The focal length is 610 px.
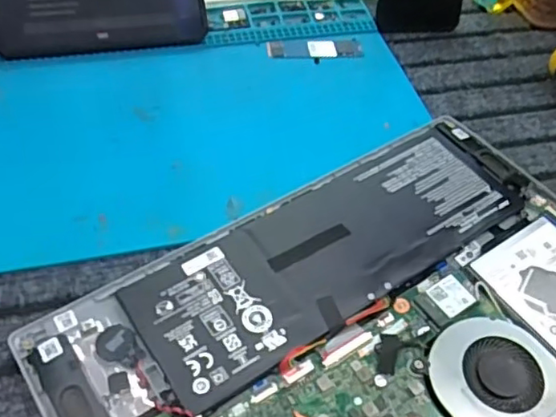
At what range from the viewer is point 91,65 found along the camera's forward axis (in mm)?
481

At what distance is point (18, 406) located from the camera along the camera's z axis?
307mm

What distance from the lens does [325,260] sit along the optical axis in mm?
352

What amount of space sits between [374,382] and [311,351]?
3.6 cm

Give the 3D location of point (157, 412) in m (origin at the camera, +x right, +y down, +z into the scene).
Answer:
(-0.058, 0.099, 0.295)

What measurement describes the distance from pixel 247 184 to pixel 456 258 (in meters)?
0.142

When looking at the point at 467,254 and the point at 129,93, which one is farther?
the point at 129,93

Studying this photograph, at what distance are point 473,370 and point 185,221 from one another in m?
0.191

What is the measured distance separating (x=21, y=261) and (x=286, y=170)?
0.579ft

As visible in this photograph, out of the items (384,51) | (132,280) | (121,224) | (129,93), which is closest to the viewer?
(132,280)

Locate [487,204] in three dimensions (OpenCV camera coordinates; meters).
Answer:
(0.134, -0.002, 0.384)

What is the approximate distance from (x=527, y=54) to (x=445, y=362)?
327 mm

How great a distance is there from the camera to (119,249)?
371 millimetres

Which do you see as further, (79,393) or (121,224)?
(121,224)

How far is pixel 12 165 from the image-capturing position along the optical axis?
401 mm

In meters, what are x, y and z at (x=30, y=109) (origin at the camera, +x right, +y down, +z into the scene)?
(-0.176, -0.071, 0.438)

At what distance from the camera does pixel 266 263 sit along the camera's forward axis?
348 millimetres

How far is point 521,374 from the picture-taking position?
0.314 metres

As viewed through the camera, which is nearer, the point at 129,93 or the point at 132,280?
the point at 132,280

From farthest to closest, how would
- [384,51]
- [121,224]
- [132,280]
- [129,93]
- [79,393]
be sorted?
[384,51] → [129,93] → [121,224] → [132,280] → [79,393]

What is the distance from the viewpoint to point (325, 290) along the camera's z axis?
1.111ft

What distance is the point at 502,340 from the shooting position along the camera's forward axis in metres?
0.326

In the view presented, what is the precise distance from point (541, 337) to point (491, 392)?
0.047 metres
